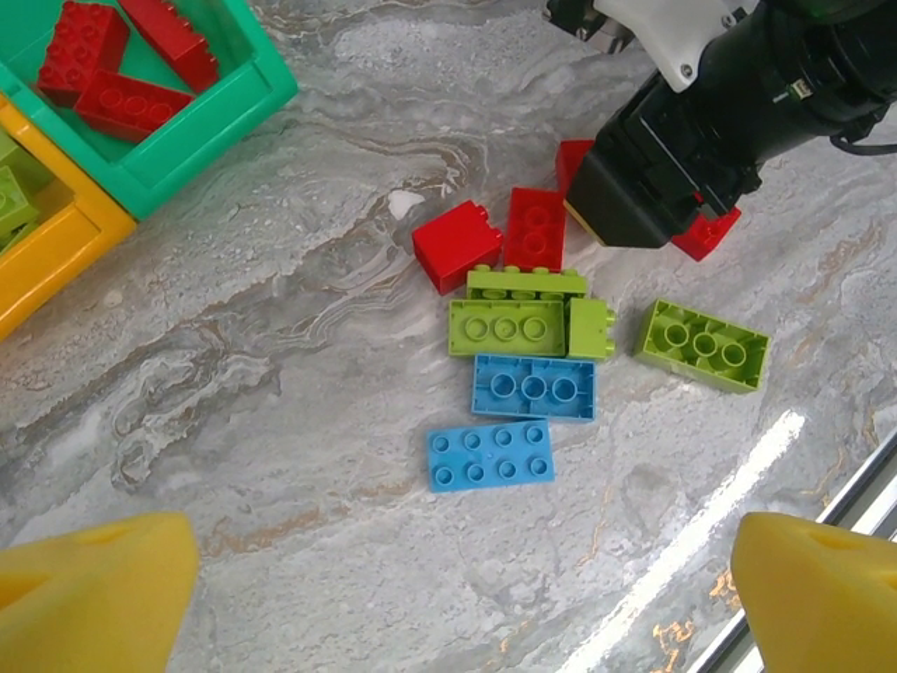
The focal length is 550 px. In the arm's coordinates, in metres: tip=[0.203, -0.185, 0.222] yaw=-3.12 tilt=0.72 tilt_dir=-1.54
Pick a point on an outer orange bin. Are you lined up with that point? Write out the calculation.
Outer orange bin: pixel (81, 223)
Where the gripper would land if lowered vertically: (464, 508)
Gap right in the image ≈ -0.202 m
Gap up in the image ≈ 0.143 m
Image right, in the arm's axes = (cos(yaw), sin(yaw)) = (cos(-3.12), sin(-3.12)) = (-1.000, -0.022)
Image up, in the arm's axes = (-sin(yaw), cos(yaw)) = (0.022, -1.000)
Move = gap right · image right + gap up · image up = -0.202 · (-1.000, -0.022) + 0.143 · (0.022, -1.000) = (0.205, -0.139) m
New position = tip + move = (0.203, -0.185) + (0.205, -0.139) = (0.408, -0.324) m
Distance to move = √(0.205² + (-0.139)²) = 0.248 m
Lined up (within 0.02 m)? 0.248 ≥ 0.02, so no
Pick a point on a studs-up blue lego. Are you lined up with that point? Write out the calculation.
Studs-up blue lego: pixel (509, 454)
Where the gripper would land if lowered vertically: (464, 508)
Gap right in the image ≈ 0.023 m
Gap up in the image ≈ 0.027 m
Image right, in the arm's axes = (cos(yaw), sin(yaw)) = (cos(-3.12), sin(-3.12)) = (-1.000, -0.022)
Image up, in the arm's axes = (-sin(yaw), cos(yaw)) = (0.022, -1.000)
Move = gap right · image right + gap up · image up = 0.023 · (-1.000, -0.022) + 0.027 · (0.022, -1.000) = (-0.022, -0.028) m
New position = tip + move = (0.203, -0.185) + (-0.022, -0.028) = (0.181, -0.213) m
Distance to move = √((-0.022)² + (-0.028)²) = 0.036 m
Lined up (within 0.02 m)? 0.036 ≥ 0.02, so no
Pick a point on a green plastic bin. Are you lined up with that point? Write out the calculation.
Green plastic bin: pixel (142, 175)
Where the gripper would land if lowered vertically: (464, 508)
Gap right in the image ≈ -0.173 m
Gap up in the image ≈ 0.171 m
Image right, in the arm's axes = (cos(yaw), sin(yaw)) = (cos(-3.12), sin(-3.12)) = (-1.000, -0.022)
Image up, in the arm's axes = (-sin(yaw), cos(yaw)) = (0.022, -1.000)
Move = gap right · image right + gap up · image up = -0.173 · (-1.000, -0.022) + 0.171 · (0.022, -1.000) = (0.177, -0.167) m
New position = tip + move = (0.203, -0.185) + (0.177, -0.167) = (0.380, -0.352) m
Distance to move = √(0.177² + (-0.167)²) = 0.243 m
Lined up (within 0.02 m)? 0.243 ≥ 0.02, so no
